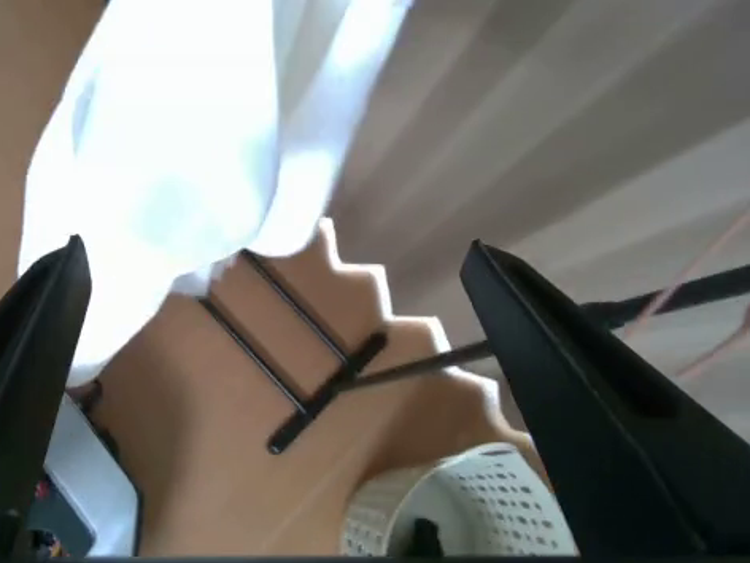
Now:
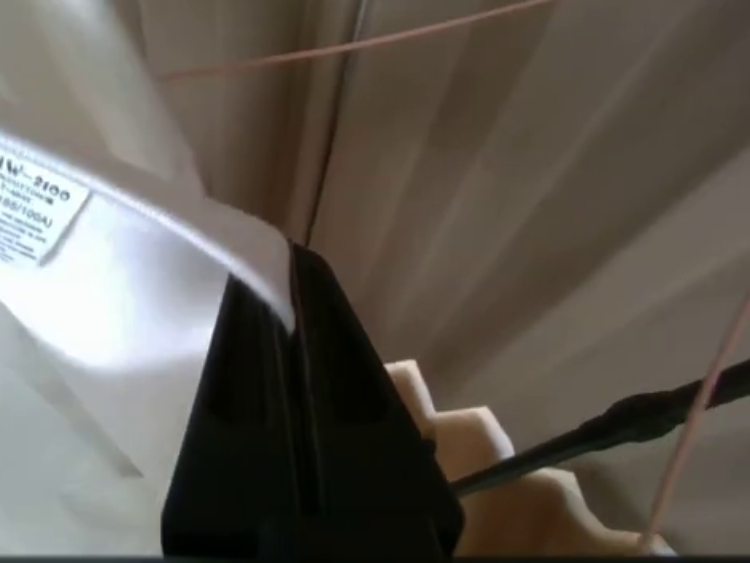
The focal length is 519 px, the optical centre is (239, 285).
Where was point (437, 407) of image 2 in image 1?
[395, 310]
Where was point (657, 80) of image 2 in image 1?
[707, 37]
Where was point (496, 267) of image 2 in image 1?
[492, 190]
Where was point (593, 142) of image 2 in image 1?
[625, 87]
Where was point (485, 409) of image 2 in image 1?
[437, 319]
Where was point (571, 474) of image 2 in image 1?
[492, 387]
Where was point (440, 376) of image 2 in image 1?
[407, 282]
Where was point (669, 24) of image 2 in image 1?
out of view
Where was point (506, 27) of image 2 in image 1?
out of view
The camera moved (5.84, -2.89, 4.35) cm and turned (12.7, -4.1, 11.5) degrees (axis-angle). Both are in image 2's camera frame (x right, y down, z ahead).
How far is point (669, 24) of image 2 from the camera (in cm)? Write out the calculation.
In image 1: out of view, so can't triangulate
Depth: about 45.8 cm
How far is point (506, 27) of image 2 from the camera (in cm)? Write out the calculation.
In image 1: out of view, so can't triangulate
Depth: about 53.7 cm
